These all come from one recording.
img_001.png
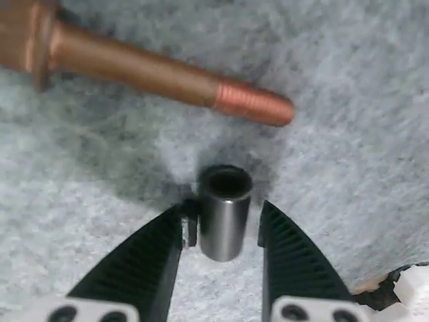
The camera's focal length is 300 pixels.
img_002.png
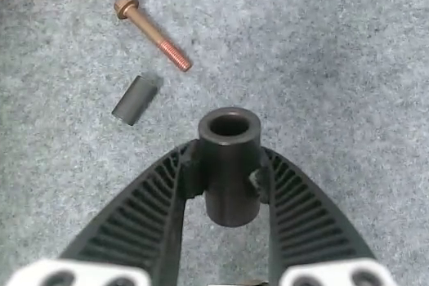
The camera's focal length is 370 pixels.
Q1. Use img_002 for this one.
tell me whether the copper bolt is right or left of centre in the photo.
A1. left

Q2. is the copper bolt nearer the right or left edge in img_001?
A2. left

